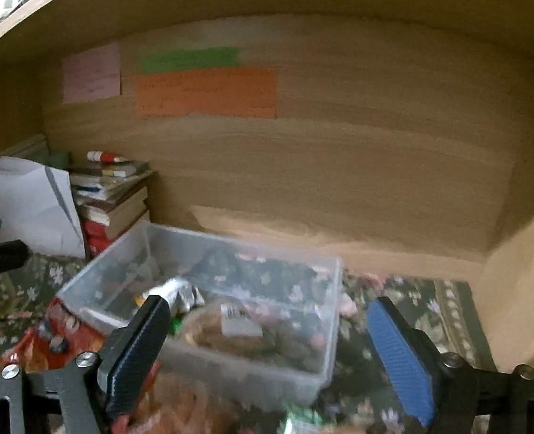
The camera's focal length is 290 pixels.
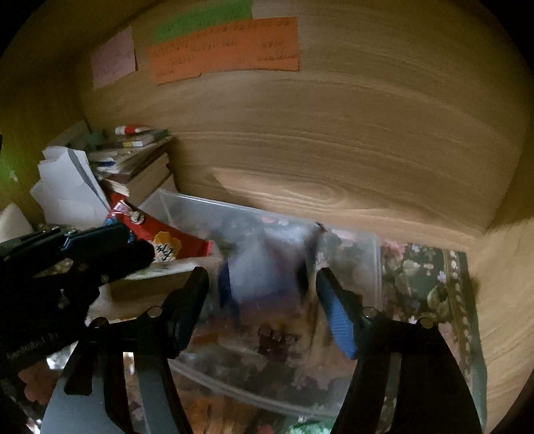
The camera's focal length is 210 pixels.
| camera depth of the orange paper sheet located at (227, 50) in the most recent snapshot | 7 inches. |
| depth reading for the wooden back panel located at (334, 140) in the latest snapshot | 8 inches. |
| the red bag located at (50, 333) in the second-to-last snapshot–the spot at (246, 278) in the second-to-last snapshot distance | 9 inches. |
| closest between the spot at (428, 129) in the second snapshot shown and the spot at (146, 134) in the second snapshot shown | The spot at (428, 129) in the second snapshot shown. |
